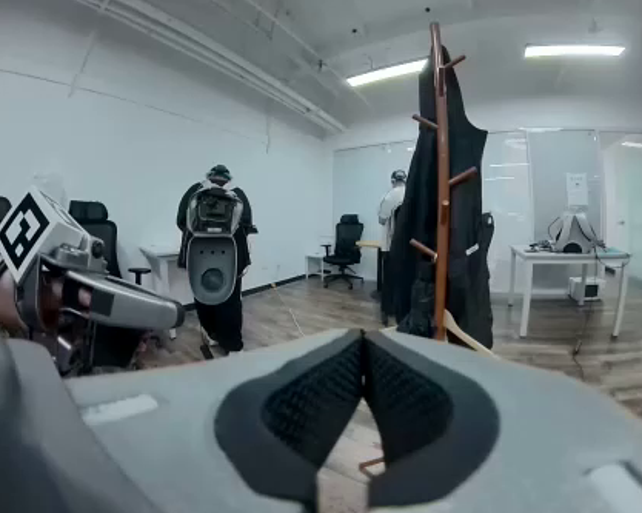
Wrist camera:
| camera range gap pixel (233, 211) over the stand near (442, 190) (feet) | 3.8 |
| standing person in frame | Yes |
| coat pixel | (462, 221) |
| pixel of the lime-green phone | Lime-green phone not found |
